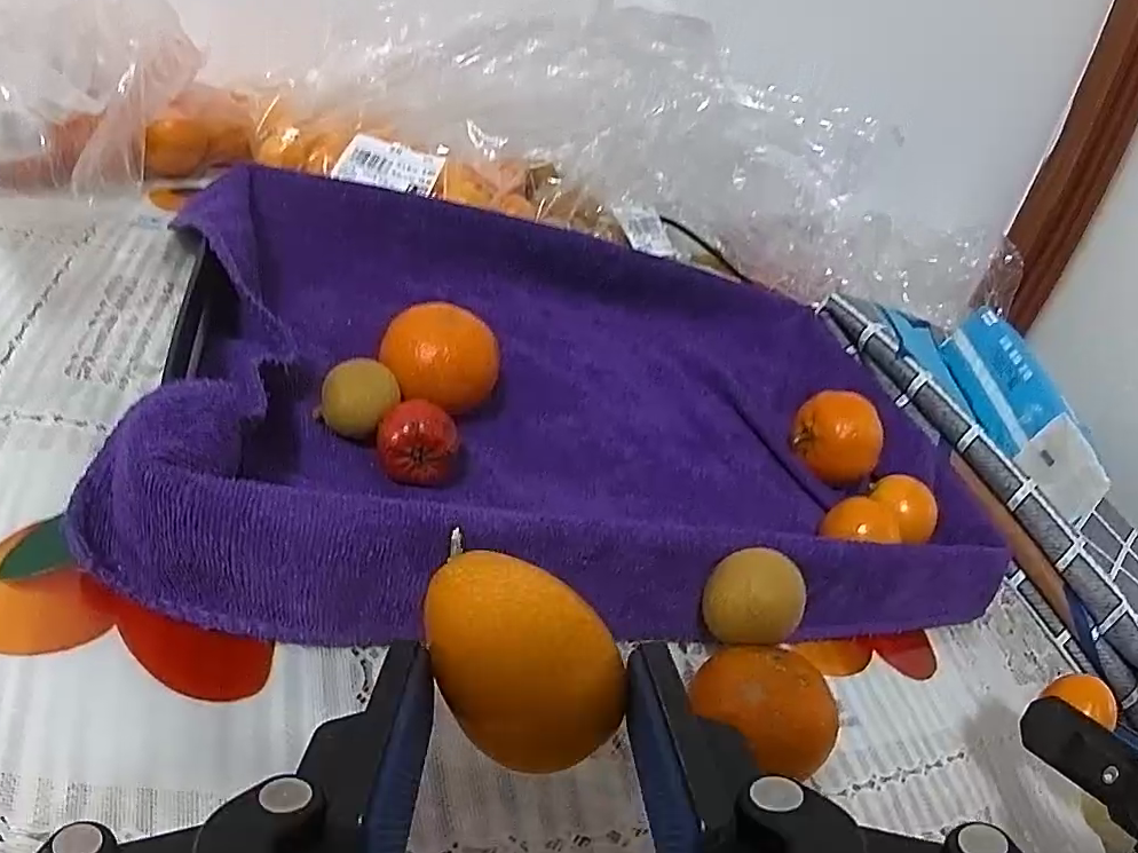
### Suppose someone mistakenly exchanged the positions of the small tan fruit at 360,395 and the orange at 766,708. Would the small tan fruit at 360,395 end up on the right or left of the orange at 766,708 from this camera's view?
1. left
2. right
2.

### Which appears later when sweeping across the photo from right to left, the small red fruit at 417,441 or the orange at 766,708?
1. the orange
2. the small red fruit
2.

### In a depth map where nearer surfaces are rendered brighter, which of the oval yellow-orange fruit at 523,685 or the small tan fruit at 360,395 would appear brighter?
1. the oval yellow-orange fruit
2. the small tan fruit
1.

